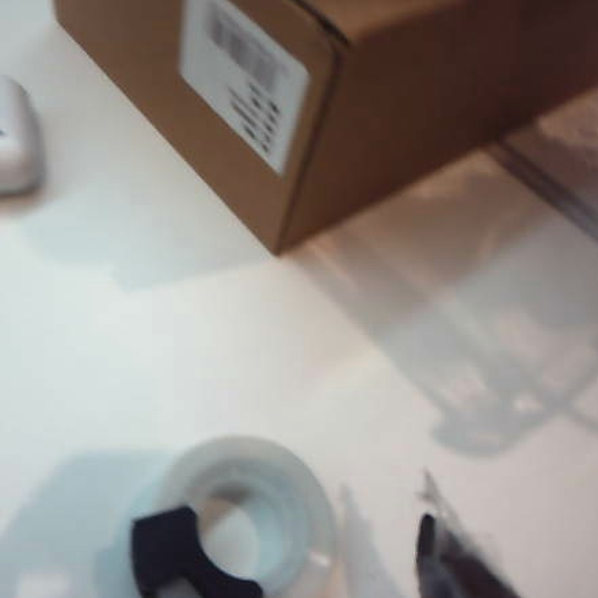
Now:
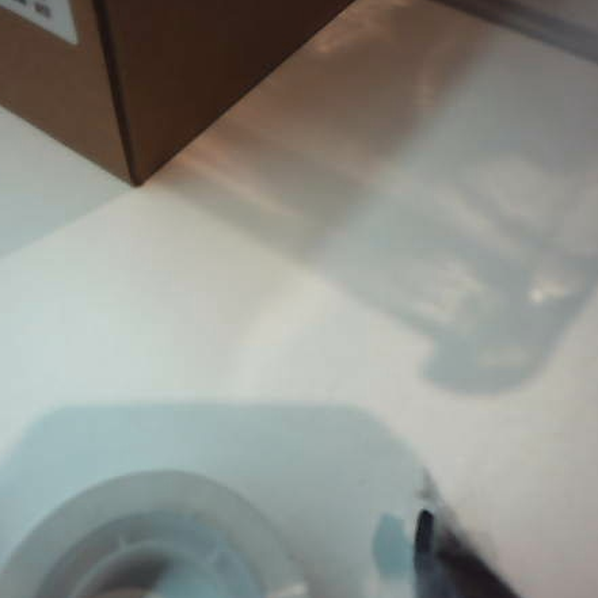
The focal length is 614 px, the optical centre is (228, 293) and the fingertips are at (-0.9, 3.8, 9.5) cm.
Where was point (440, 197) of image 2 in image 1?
[474, 322]
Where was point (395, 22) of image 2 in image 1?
[481, 186]
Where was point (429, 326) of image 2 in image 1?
[445, 404]
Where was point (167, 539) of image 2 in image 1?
[260, 478]
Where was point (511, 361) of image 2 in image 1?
[490, 440]
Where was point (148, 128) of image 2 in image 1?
[298, 225]
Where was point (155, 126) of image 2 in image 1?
[301, 224]
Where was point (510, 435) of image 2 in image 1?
[476, 485]
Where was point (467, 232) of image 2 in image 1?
[485, 351]
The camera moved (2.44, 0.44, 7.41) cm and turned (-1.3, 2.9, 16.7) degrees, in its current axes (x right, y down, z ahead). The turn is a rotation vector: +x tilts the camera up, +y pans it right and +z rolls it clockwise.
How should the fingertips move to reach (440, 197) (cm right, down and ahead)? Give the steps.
Match in image 1: (474, 322)
Lens distortion: small
Without the rotation = (474, 322) rotated by (1.3, -2.9, -16.7) degrees = (435, 242)
Shift in y = 242 - 197 = 45 px
Pixels from centre = 242 - 293 = -51 px
Depth = (focal length * move down - pixels from centre * move ahead) / shift = (614 * 0.44 - (-51) * 7.41) / 45 = (270.16 - (-377.91)) / 45 = 648.07 / 45 = 14.4 cm
Right of the camera = (x - centre x) * depth / focal length = (440 - 228) * 14.4 / 614 = 5.0 cm
Down from the camera = (y - centre y) * depth / focal length = (197 - 293) * 14.4 / 614 = -2.3 cm
From the fingertips = (right, down, depth) - fingertips = (5.0, -2.3, 14.4) - (-0.9, 3.8, 9.5) = (5.9, -6.1, 4.9) cm
Between the fingers? no
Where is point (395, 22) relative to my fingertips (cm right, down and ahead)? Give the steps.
Match in image 1: (481, 186)
Lens distortion: small
Without the rotation = (481, 186) rotated by (1.3, -2.9, -16.7) degrees = (404, 111)
Shift in y = 111 - 22 = 89 px
Pixels from centre = 111 - 293 = -182 px
Depth = (focal length * move down - pixels from centre * move ahead) / shift = (614 * 0.44 - (-182) * 7.41) / 89 = (270.16 - (-1348.62)) / 89 = 1618.78 / 89 = 18.2 cm
Right of the camera = (x - centre x) * depth / focal length = (395 - 228) * 18.2 / 614 = 5.0 cm
Down from the camera = (y - centre y) * depth / focal length = (22 - 293) * 18.2 / 614 = -8.0 cm
From the fingertips = (right, down, depth) - fingertips = (5.0, -8.0, 18.2) - (-0.9, 3.8, 9.5) = (5.9, -11.8, 8.7) cm
Between the fingers? no
